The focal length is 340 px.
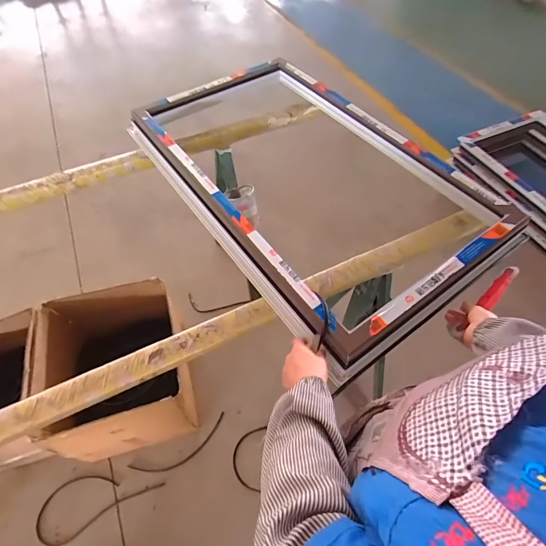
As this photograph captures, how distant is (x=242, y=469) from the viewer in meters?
1.327

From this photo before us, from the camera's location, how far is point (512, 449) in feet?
0.672

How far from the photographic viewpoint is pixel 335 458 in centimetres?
40.5

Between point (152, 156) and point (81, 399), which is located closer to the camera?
point (81, 399)

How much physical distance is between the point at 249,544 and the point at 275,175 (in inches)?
73.38

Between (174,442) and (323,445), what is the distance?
1166 millimetres

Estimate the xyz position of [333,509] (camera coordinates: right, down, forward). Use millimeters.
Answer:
(55, 215, 308)

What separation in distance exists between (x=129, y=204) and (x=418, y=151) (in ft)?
5.684

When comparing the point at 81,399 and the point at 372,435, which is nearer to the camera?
the point at 372,435

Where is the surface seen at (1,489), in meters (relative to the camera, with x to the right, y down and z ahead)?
(-1.034, 0.826, 1.293)

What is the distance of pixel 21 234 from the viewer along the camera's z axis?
6.558 feet

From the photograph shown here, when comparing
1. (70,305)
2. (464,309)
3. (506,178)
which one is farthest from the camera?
(506,178)

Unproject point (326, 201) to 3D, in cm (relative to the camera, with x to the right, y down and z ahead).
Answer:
(37.4, -49.6, 236.4)

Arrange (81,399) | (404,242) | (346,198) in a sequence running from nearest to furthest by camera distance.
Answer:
(81,399) → (404,242) → (346,198)

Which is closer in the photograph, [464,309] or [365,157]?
[464,309]

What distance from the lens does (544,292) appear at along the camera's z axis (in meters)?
1.668

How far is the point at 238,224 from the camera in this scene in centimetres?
76.0

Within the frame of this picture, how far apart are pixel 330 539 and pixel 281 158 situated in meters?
2.053

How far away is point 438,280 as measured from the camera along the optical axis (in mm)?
684

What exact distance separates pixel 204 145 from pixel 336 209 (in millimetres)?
1462

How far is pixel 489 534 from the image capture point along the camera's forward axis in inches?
6.47

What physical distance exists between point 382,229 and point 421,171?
1647 millimetres

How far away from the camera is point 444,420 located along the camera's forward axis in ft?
0.841
